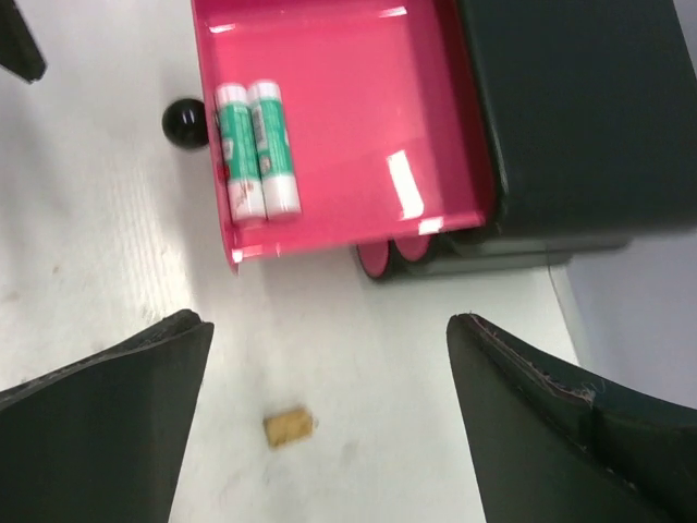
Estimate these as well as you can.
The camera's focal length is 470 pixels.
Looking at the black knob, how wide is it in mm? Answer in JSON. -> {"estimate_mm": 24}
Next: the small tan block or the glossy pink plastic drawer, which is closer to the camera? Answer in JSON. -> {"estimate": "glossy pink plastic drawer"}
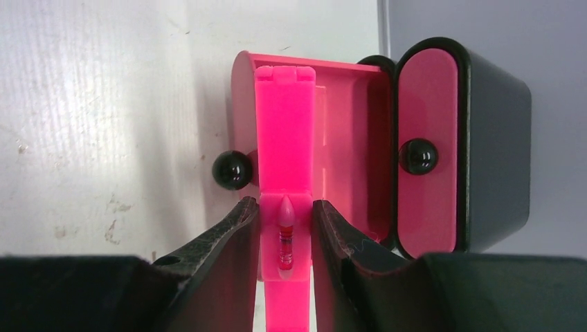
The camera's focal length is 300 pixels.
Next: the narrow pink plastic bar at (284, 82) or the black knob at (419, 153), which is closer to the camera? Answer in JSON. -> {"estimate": "narrow pink plastic bar"}
